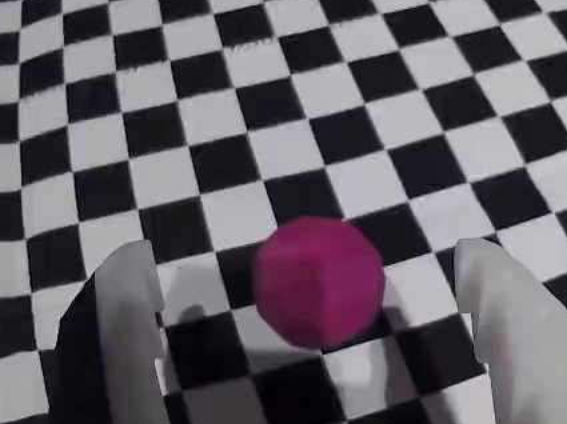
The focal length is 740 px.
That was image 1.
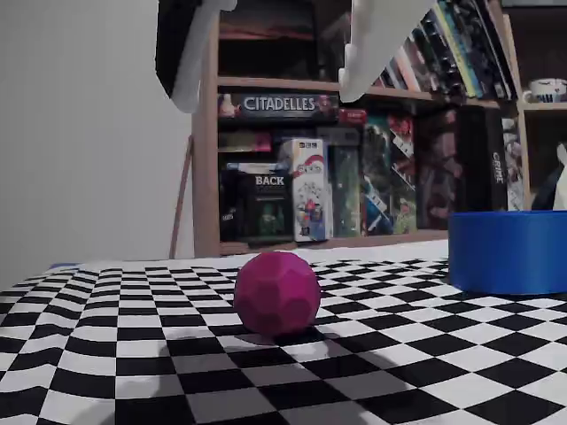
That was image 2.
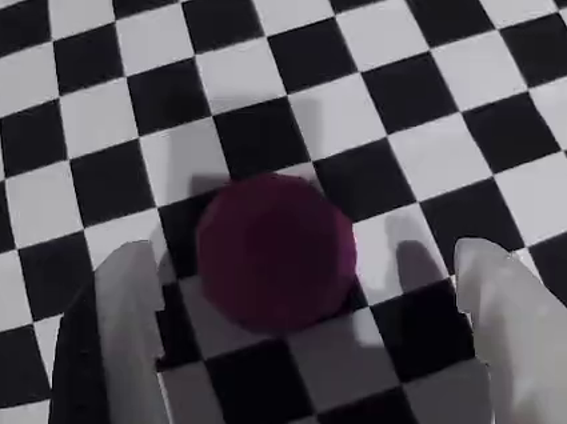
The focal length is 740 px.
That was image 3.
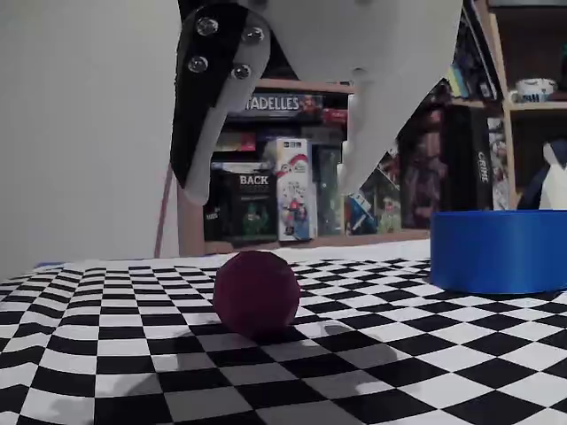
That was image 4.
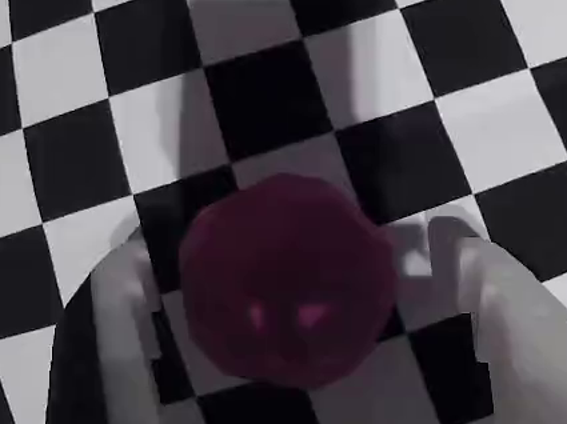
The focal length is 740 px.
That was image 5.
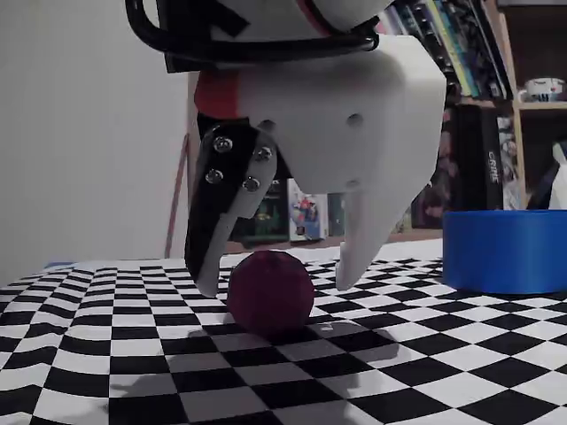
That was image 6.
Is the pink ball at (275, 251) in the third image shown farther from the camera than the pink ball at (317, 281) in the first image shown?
No.
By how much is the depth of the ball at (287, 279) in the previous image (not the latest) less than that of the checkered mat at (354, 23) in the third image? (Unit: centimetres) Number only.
10.0
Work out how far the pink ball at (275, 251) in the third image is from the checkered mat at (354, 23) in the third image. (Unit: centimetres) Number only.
8.2
